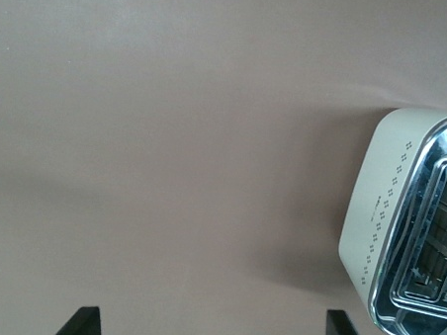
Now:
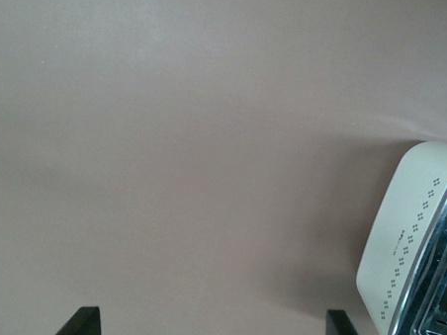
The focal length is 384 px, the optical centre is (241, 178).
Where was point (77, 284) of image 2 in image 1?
[62, 272]
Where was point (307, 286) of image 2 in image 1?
[291, 259]
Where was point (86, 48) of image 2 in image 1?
[52, 32]
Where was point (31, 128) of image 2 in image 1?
[1, 118]
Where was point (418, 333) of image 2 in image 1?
[397, 295]
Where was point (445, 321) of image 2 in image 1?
[424, 282]
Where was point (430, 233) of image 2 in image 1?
[404, 196]
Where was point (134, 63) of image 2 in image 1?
[102, 45]
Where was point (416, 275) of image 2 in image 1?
[393, 238]
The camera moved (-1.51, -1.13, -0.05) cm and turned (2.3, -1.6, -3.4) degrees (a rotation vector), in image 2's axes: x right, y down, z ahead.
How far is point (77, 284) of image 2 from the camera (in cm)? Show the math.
Match in image 1: (62, 272)
Lens distortion: small
With the camera's turn undone = (62, 272) rotated by (-2.3, 1.6, 3.4) degrees = (67, 277)
Parallax in x = 67 - 77 = -10 px
Pixels from centre = 67 - 241 = -174 px
Depth = (focal length * move right - pixels from centre * move ahead) / parallax = (384 * (-1.51) - (-174) * (-0.05)) / (-10) = (-579.84 - 8.7) / (-10) = -588.54 / (-10) = 58.9 cm
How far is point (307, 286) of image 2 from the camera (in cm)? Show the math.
Match in image 1: (291, 259)
Lens distortion: small
With the camera's turn undone = (291, 259) rotated by (-2.3, 1.6, 3.4) degrees = (297, 279)
Parallax in x = 297 - 307 = -10 px
Pixels from centre = 297 - 241 = 56 px
Depth = (focal length * move right - pixels from centre * move ahead) / parallax = (384 * (-1.51) - 56 * (-0.05)) / (-10) = (-579.84 - (-2.8)) / (-10) = -577.04 / (-10) = 57.7 cm
